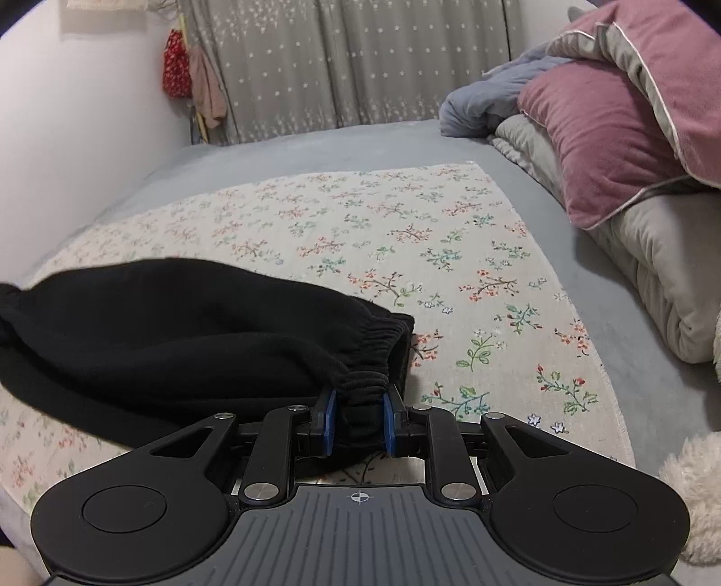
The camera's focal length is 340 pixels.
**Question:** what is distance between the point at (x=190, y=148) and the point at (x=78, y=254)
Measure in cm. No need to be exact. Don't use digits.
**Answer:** one hundred eight centimetres

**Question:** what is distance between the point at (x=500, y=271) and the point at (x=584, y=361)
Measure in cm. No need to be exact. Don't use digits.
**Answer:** thirteen centimetres

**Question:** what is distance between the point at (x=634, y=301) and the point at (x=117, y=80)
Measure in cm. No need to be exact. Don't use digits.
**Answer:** two hundred sixty-eight centimetres

